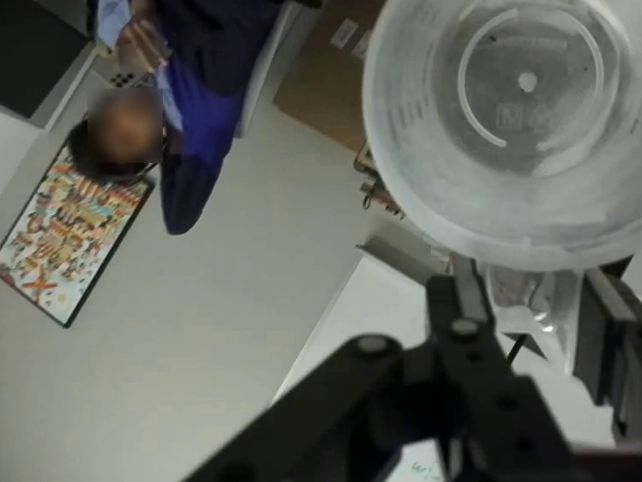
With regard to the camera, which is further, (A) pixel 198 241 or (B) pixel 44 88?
(A) pixel 198 241

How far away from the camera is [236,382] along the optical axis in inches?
75.07

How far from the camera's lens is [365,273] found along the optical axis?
1.880m

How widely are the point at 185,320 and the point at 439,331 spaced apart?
6.282 ft

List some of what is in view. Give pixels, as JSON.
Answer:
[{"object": "jug", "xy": [540, 177]}]

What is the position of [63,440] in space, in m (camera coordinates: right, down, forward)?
(-0.751, 0.591, 1.998)

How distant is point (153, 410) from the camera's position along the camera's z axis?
6.401 ft

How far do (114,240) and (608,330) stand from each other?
6.802ft

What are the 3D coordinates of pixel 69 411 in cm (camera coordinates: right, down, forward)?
(-74.1, 50.9, 201.2)

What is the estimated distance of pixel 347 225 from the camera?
1.914m

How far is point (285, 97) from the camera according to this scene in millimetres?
2100

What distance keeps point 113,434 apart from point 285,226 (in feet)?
2.592

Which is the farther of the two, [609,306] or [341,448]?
[609,306]

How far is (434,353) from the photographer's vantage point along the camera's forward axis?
0.124 meters

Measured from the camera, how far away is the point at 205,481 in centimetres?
9.1

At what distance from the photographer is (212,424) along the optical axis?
74.76 inches

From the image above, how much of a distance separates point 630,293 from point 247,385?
1.828 m

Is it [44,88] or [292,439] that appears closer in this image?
[292,439]
